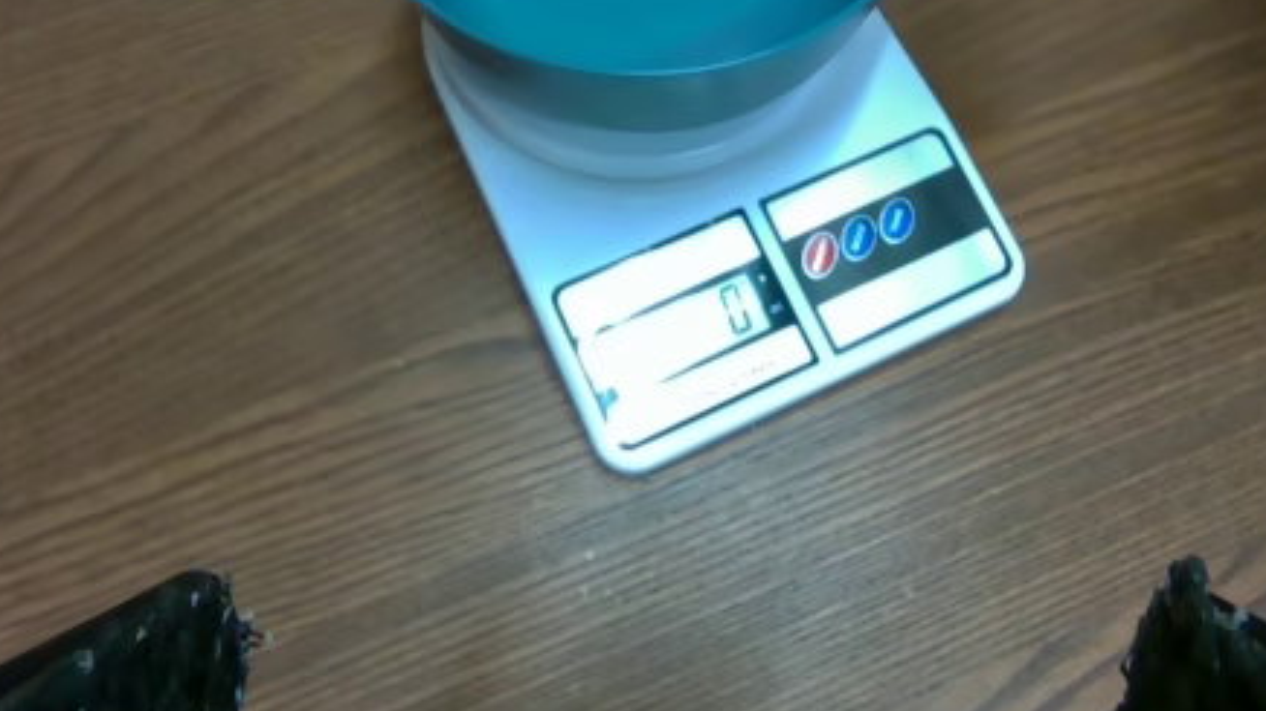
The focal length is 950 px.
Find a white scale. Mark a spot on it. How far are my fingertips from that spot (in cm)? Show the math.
Where the fingertips would meet: pixel (693, 628), depth ≈ 9.5 cm
White scale: pixel (747, 251), depth ≈ 30.1 cm
Ahead = object depth − fingertip depth = 30.1 − 9.5 = 20.6 cm
Right of the fingertips ≈ 1.5 cm
Down from the fingertips ≈ -4.8 cm
Straight-line distance = √(ahead² + right² + down²) = √(20.6² + 1.5² + (-4.8)²) = 21.2 cm
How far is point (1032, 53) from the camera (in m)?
0.35
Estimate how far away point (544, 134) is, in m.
0.29
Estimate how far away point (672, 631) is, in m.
0.28
